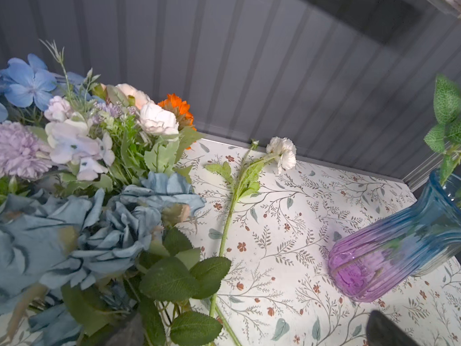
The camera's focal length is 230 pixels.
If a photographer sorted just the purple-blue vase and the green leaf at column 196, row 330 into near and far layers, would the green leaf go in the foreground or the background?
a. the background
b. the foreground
b.
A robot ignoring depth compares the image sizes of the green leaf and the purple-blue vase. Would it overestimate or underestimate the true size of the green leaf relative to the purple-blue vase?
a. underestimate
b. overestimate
b.
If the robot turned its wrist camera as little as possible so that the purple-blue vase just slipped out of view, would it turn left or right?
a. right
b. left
b.
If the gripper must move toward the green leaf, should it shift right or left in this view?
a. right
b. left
b.
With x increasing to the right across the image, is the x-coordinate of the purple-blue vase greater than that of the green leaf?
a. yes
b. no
a.
